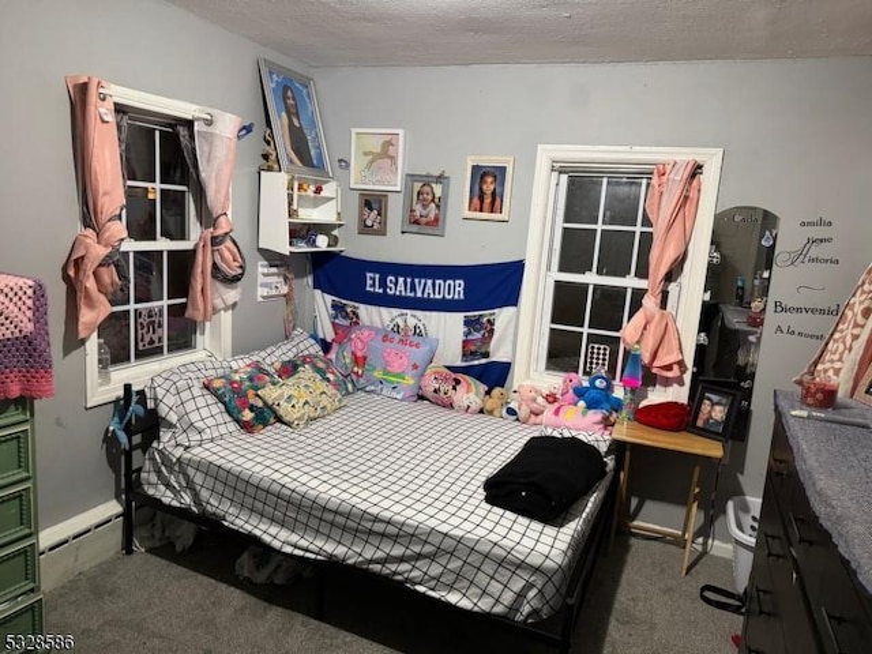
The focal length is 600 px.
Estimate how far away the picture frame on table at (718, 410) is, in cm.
288.9
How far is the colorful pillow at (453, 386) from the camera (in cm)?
337.3
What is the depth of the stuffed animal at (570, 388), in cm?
321.3
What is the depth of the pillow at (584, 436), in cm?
292.4
